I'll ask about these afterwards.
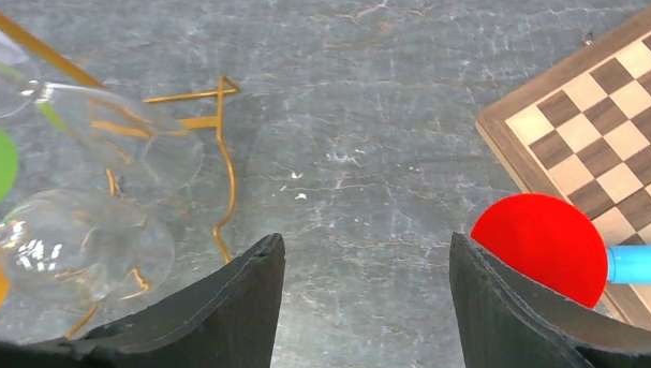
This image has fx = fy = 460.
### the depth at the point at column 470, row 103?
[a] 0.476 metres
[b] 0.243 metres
a

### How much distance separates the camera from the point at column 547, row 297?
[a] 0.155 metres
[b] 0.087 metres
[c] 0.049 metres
b

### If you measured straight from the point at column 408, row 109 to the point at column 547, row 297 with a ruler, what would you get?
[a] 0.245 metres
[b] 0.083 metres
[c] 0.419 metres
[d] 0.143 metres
c

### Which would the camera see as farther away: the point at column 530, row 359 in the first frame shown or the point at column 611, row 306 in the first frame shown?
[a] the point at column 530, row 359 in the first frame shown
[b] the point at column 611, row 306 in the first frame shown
b

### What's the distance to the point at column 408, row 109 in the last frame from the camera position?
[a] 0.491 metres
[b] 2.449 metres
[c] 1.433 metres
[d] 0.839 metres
a

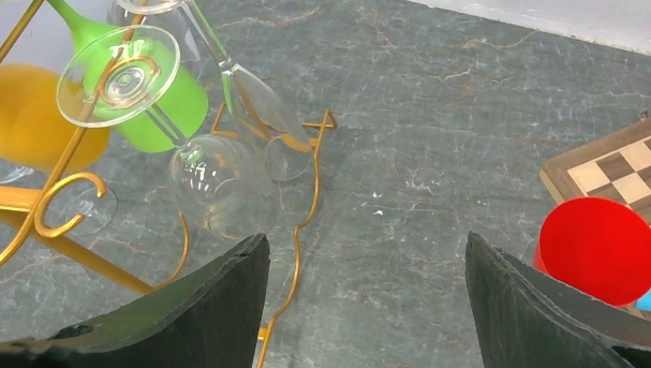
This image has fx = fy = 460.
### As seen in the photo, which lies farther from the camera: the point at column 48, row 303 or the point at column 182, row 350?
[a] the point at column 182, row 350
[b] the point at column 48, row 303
b

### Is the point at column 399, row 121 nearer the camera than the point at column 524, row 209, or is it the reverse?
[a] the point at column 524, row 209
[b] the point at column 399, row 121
a

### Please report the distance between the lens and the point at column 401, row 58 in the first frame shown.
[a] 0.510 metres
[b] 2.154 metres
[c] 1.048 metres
a

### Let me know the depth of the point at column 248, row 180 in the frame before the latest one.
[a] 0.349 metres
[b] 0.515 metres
b

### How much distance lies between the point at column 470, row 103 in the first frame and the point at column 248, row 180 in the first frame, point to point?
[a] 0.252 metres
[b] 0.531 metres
a

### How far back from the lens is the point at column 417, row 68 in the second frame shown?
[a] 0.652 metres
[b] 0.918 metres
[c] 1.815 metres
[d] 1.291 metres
a

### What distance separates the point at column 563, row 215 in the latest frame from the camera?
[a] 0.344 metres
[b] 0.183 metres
a

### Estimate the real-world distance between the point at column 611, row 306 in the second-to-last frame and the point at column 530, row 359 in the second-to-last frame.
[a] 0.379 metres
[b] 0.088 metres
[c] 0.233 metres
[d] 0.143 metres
a

